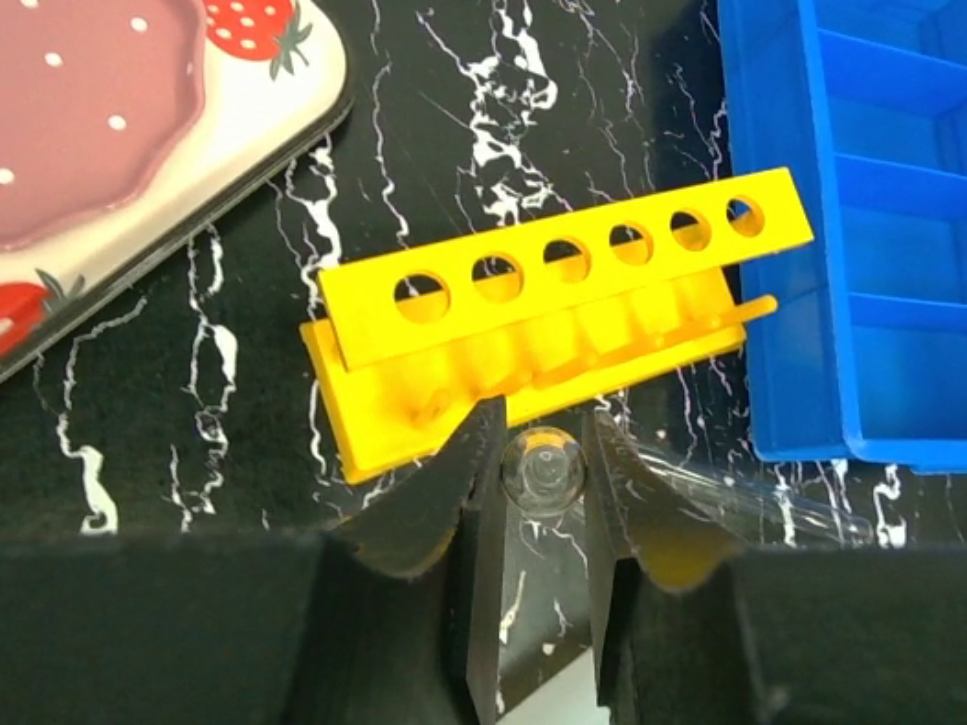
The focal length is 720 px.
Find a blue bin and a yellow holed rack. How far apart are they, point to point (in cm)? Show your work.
Blue bin: pixel (931, 342), depth ≈ 47.6 cm
Yellow holed rack: pixel (466, 309), depth ≈ 28.0 cm
Difference across the image ≈ 28.5 cm
Depth difference = 47.6 - 28.0 = 19.6 cm
Total distance = √(difference across the image² + depth difference²) = √(28.5² + 19.6²) = 34.6 cm
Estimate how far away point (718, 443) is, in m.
0.409
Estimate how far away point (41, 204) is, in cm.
30.3
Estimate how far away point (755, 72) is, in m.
0.437
